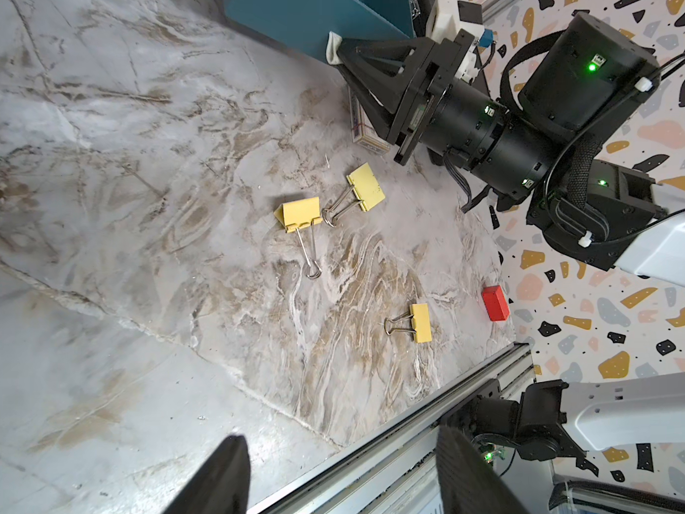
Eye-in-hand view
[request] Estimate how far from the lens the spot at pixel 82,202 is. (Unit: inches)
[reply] 9 inches
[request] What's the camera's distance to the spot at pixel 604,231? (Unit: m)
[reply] 0.26 meters
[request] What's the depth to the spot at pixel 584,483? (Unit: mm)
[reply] 723 millimeters
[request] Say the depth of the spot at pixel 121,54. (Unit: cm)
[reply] 27 centimeters
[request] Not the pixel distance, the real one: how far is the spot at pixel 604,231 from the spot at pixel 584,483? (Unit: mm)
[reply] 748 millimeters
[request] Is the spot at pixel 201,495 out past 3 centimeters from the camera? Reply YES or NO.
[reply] YES
